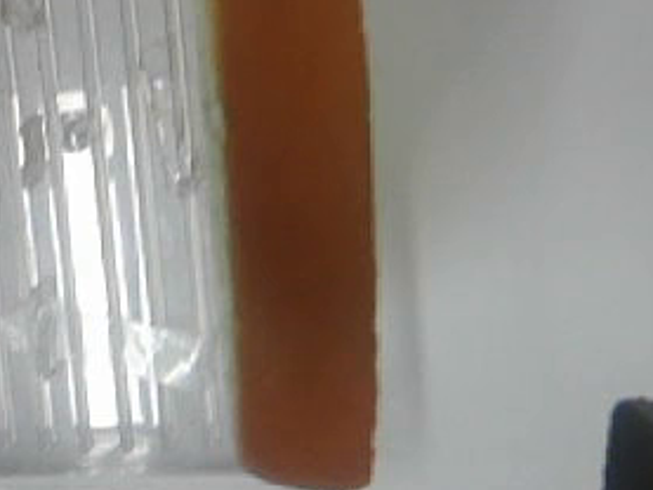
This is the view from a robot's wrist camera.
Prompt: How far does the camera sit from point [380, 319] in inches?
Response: 12.0 in

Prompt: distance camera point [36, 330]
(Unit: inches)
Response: 12.3 in

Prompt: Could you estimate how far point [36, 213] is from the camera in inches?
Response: 12.1 in

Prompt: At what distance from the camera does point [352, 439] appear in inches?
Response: 6.9 in

